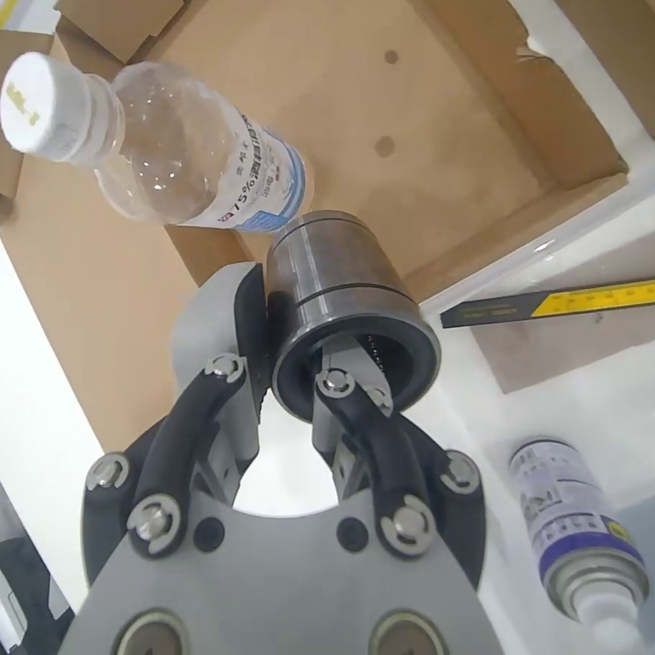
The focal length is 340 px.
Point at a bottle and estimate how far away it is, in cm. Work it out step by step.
Position in the image: (168, 150)
Endpoints: (114, 208), (193, 78)
Span in pixels = sqrt((193 - 114)^2 + (208 - 78)^2) = 152 px
Actual span ≈ 6.3 cm
Depth = focal length * actual span / span in pixels = 340 * 6.3 / 152 = 14.1 cm
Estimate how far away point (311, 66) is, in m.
0.243
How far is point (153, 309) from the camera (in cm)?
26.2
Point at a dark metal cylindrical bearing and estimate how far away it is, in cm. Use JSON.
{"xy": [333, 281], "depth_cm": 11.5}
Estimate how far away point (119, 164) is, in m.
0.131
